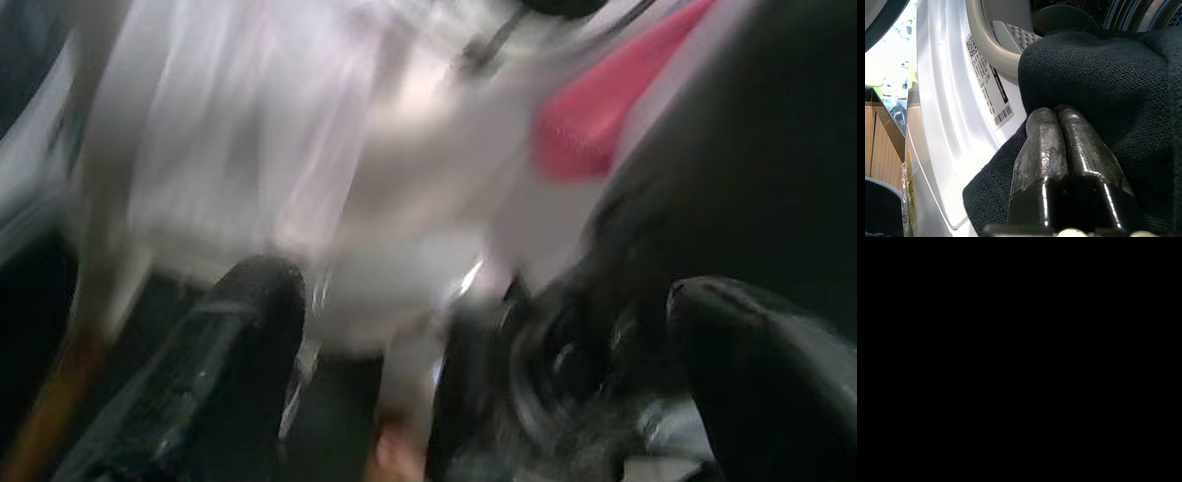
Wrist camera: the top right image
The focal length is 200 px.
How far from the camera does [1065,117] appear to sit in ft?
0.28

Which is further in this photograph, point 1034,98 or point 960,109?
point 960,109

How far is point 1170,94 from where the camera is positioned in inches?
2.49

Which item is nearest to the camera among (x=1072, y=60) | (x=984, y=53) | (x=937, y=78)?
(x=1072, y=60)

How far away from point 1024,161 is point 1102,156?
2.6cm

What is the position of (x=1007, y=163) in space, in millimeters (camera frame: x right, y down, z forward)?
(-9, 24, 98)

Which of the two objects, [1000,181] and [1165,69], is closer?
[1165,69]

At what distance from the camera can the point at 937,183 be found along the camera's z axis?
15.0 centimetres

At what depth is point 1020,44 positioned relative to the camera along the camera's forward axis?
6.02 inches

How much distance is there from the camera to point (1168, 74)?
65 millimetres

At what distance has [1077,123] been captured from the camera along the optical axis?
0.263 ft

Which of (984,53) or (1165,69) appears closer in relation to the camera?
(1165,69)

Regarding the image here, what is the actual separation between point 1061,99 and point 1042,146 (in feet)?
0.13

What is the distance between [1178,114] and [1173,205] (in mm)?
28

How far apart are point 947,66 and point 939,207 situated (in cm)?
12.8

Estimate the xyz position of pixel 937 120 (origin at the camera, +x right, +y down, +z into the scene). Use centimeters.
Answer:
(-7.8, 0.4, 17.3)

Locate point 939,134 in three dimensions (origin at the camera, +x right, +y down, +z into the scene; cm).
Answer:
(-7.3, 1.6, 16.8)

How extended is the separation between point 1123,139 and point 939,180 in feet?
0.44

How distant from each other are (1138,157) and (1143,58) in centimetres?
3.7

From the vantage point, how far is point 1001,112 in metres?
0.15

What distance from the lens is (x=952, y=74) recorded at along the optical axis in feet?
0.62

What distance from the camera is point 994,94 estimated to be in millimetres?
154

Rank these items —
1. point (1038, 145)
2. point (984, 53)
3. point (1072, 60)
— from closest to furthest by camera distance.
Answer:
point (1038, 145) < point (1072, 60) < point (984, 53)
